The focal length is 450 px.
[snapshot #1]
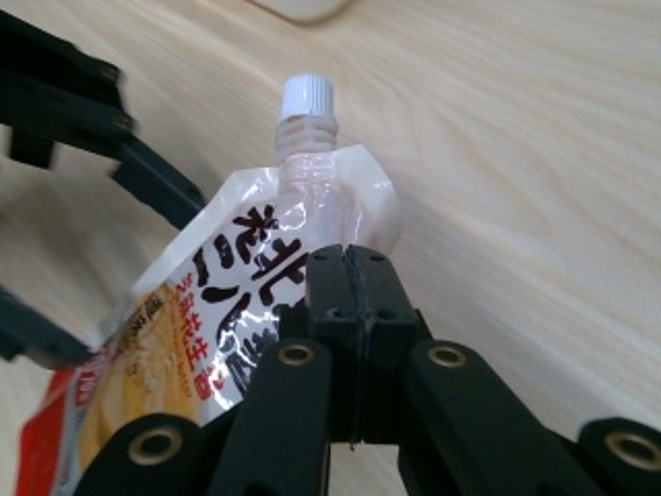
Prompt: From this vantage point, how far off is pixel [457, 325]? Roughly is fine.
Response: Estimated at 16 cm.

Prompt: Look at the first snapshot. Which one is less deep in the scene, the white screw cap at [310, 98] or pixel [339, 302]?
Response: Pixel [339, 302] is nearer.

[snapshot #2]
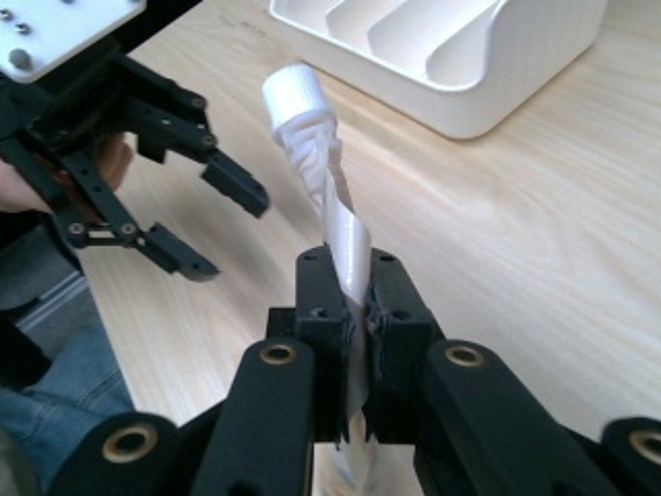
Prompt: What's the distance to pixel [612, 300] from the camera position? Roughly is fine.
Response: Estimated at 22 cm.

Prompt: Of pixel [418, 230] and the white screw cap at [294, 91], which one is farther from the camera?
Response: Pixel [418, 230].

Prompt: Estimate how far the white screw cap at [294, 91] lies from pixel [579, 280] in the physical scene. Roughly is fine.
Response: Close to 19 cm.

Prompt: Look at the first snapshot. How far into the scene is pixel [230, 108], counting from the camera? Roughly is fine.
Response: Its depth is about 23 cm.

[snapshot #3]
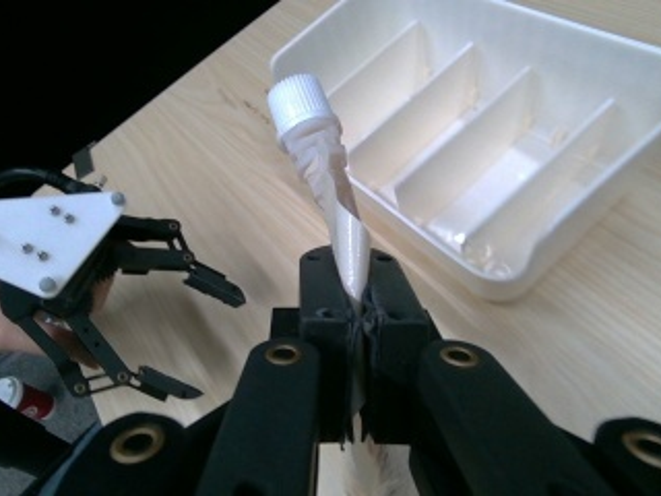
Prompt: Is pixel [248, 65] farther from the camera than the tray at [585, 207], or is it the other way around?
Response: Pixel [248, 65] is the more distant one.

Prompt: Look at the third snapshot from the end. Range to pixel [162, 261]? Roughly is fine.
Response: Estimated at 16 cm.

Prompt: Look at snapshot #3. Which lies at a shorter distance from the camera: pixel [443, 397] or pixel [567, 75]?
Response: The nearer one is pixel [443, 397].

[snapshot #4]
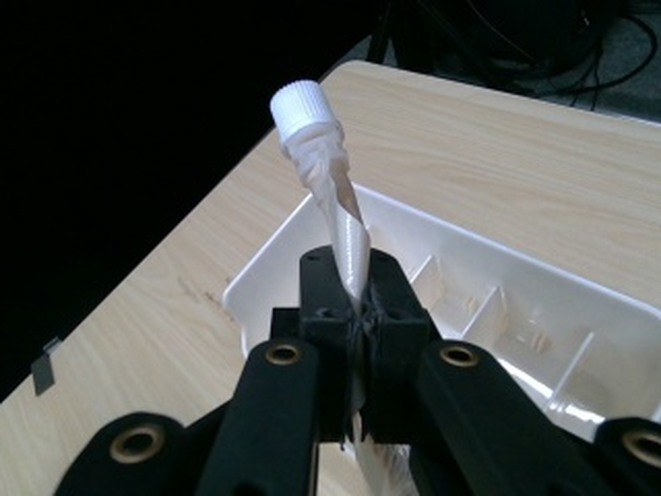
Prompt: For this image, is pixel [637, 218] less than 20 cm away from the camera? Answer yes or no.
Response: No

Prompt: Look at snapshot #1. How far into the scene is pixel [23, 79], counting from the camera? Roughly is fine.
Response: I'd say 15 cm.

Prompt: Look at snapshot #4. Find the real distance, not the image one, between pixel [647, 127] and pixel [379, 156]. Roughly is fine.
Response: Roughly 22 cm in a straight line.

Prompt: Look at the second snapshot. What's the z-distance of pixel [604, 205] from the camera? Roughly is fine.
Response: The camera is 25 cm from pixel [604, 205].

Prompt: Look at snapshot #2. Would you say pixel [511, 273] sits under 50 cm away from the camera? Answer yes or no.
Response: Yes

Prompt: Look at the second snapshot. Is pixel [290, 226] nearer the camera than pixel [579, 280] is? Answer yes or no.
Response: No

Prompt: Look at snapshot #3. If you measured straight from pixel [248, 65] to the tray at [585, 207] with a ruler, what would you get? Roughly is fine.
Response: About 39 cm.

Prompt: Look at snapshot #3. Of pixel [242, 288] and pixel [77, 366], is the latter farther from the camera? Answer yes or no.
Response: No

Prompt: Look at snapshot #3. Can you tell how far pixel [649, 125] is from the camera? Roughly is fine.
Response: Estimated at 27 cm.

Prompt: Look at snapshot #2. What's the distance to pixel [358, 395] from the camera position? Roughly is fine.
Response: The depth is 9 cm.

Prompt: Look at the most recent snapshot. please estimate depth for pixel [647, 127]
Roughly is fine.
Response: About 38 cm.

